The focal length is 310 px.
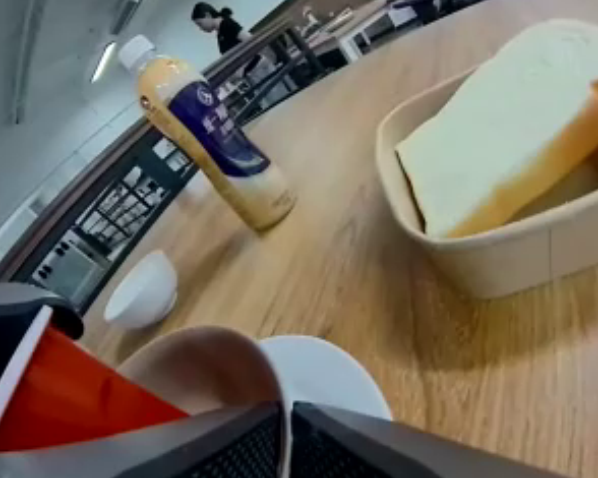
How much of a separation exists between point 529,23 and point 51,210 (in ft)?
3.403

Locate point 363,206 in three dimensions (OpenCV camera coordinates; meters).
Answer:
(0.054, -0.028, 0.256)

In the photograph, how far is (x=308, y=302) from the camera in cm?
21.3

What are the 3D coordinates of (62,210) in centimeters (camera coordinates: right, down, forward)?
(-61.3, -8.0, 68.3)

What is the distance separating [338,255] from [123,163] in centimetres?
84.7

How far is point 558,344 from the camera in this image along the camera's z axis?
102 millimetres

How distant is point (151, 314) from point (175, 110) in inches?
8.39

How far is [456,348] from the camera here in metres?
0.130

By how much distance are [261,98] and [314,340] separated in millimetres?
1375

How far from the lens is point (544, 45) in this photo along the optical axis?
0.428 feet

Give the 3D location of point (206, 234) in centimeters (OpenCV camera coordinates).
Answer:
(-13.7, -0.7, 44.4)

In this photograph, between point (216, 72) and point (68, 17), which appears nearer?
point (216, 72)

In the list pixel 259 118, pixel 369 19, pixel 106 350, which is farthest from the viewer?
pixel 369 19

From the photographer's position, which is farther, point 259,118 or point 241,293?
point 259,118

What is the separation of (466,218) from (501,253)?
3.3 centimetres

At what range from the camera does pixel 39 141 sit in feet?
16.715

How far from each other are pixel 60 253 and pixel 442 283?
9170mm

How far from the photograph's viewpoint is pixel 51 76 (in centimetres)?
457.7

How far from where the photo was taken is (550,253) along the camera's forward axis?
0.352ft

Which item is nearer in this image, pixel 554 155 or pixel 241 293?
pixel 554 155

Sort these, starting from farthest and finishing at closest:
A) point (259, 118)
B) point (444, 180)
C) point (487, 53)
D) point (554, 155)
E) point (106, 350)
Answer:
1. point (259, 118)
2. point (106, 350)
3. point (487, 53)
4. point (444, 180)
5. point (554, 155)

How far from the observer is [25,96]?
14.207ft

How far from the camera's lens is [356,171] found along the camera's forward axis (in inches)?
12.02
